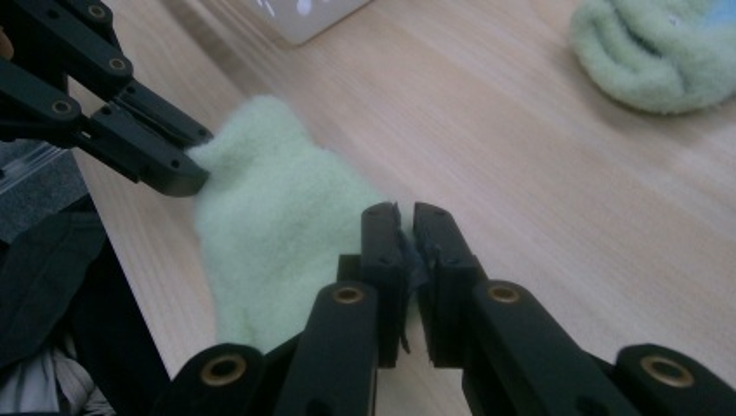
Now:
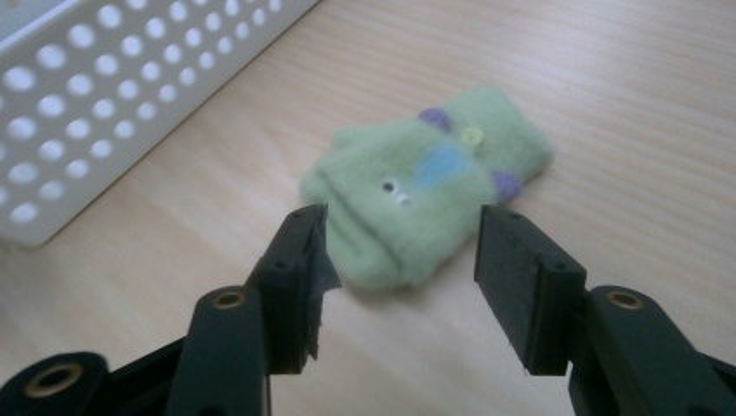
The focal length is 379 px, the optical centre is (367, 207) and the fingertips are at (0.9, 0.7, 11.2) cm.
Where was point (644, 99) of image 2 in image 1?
out of view
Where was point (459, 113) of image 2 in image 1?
out of view
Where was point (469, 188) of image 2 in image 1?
out of view
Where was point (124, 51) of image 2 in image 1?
out of view
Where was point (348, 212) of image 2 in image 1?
[629, 34]
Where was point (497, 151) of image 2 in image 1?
out of view
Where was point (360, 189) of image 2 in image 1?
[652, 9]
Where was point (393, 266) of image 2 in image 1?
[679, 83]
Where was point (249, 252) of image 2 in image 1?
[496, 74]
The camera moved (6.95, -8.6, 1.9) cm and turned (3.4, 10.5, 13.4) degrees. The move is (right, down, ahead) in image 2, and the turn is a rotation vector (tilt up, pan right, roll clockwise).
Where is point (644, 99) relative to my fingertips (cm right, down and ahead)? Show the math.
In image 1: out of view, so can't triangulate
Depth by eye ≈ 19.5 cm
Right of the camera ≈ 14.5 cm
Down from the camera ≈ -5.6 cm
Offset = (right, down, depth) - fingertips = (14.5, -5.6, 19.5) - (0.9, 0.7, 11.2) = (13.6, -6.3, 8.3) cm
Is that point where the fingertips would close? no
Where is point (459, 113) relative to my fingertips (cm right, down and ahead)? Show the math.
In image 1: out of view, so can't triangulate
Depth by eye ≈ 17.8 cm
Right of the camera = (x - centre x) × depth / focal length = (459 - 367) × 17.8 / 379 = 4.3 cm
Down from the camera = (y - centre y) × depth / focal length = (113 - 207) × 17.8 / 379 = -4.4 cm
Offset = (right, down, depth) - fingertips = (4.3, -4.4, 17.8) - (0.9, 0.7, 11.2) = (3.4, -5.1, 6.6) cm
Is that point where the fingertips would close? no
